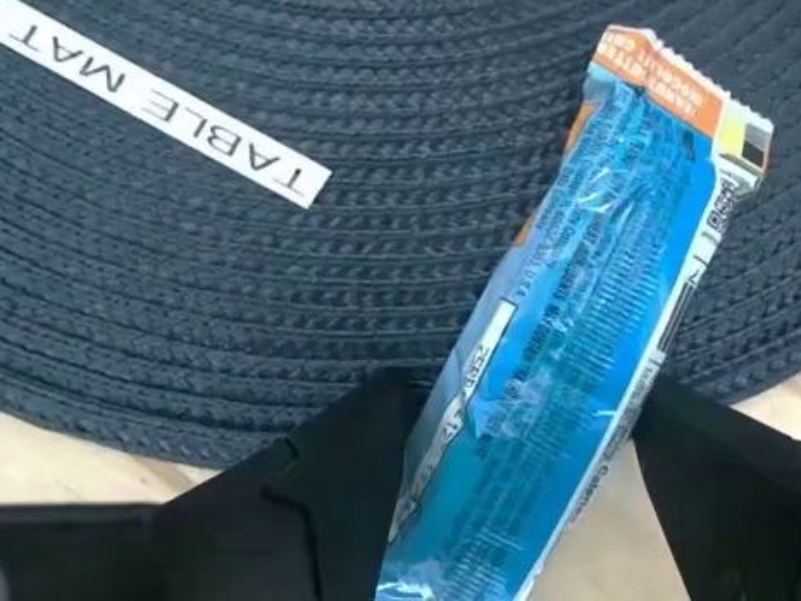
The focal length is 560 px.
(1) What forward distance along the approach axis separates the fingertips from the white label strip @ column 0, row 16, in centimeters?
Solution: Approx. 1.8 centimeters.
(2) Looking down from my wrist, is the white label strip @ column 0, row 16 off to my left? Return a boolean.
Solution: True
(3) quick one: wrist camera frame, up or down for the fingers to point at the white label strip @ column 0, row 16
Solution: Move up in the image.
